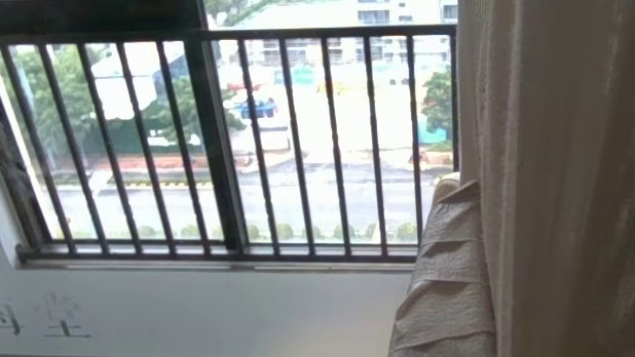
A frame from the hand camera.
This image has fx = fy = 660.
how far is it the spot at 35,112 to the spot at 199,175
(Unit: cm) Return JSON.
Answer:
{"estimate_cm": 51}
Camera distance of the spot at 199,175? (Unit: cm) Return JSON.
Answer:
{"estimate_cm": 205}
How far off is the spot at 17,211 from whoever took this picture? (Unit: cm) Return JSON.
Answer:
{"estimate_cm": 224}
